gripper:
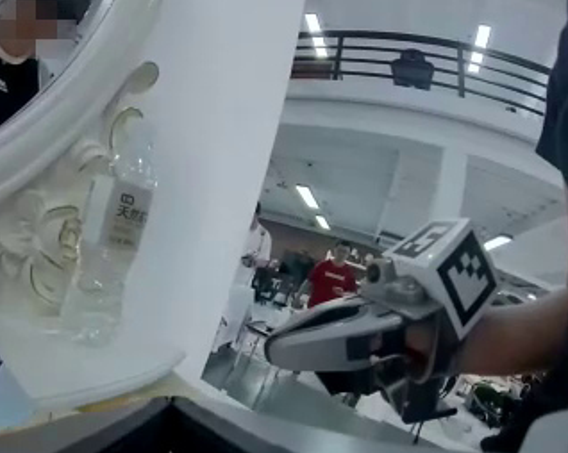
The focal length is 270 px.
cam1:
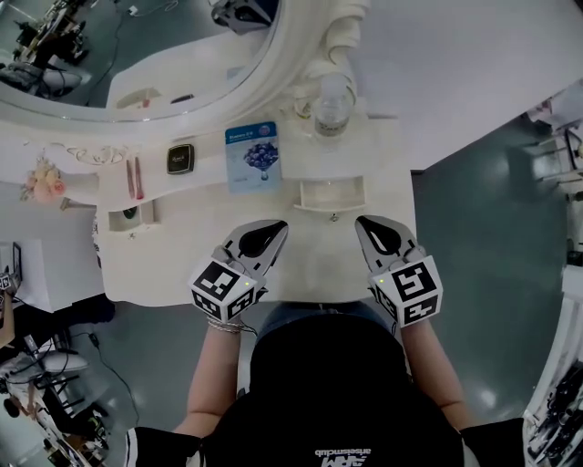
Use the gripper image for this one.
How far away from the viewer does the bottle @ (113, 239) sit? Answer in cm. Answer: 20.4 centimetres.
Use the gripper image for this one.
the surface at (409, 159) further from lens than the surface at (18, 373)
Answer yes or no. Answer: Yes.
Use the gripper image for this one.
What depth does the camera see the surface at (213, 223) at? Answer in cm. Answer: 60.1 centimetres.
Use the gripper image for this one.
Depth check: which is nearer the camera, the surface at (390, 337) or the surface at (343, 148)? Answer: The surface at (390, 337).
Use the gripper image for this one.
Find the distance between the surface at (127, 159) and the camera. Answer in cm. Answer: 22.0 centimetres.
